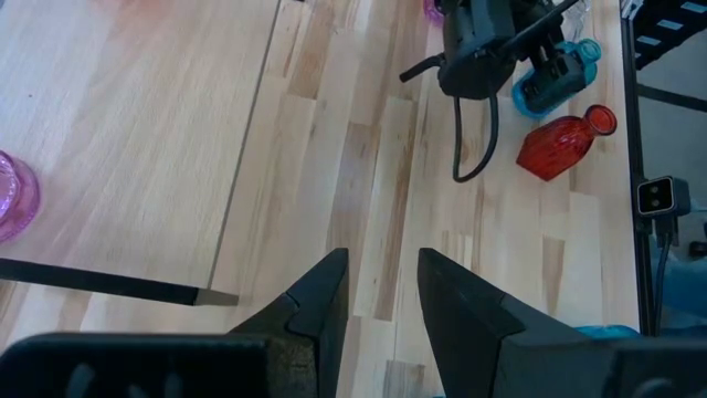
In the camera's view, should the gripper head left or right to get from the red vase at x=558, y=143 to the ribbed pink vase at x=18, y=178? -> left
To protect a centred gripper from the red vase at x=558, y=143, on which side should a bumper pad go, right or left? -> right
Suppose someone pokes the ribbed pink vase at x=18, y=178 so it slides right in the picture; does it go away from the centre or toward the centre of the frame? -> toward the centre
